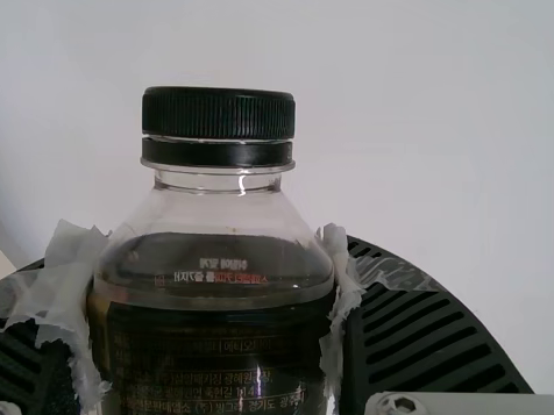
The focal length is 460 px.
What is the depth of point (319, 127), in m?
0.501
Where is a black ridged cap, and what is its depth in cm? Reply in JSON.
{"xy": [178, 112], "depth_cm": 9.7}
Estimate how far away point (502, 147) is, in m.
0.504
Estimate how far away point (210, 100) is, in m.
0.095
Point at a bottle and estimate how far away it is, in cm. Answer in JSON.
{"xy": [212, 295], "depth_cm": 9.0}
